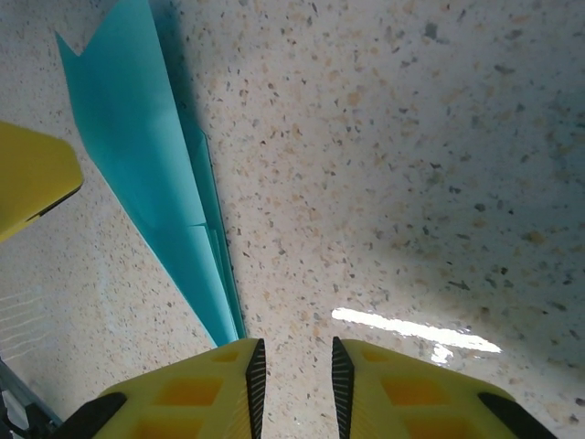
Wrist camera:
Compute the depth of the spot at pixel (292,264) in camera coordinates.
138 mm
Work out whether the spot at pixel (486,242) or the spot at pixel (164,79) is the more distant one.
the spot at pixel (164,79)
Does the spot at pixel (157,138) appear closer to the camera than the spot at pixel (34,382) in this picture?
yes
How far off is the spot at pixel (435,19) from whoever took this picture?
91 mm
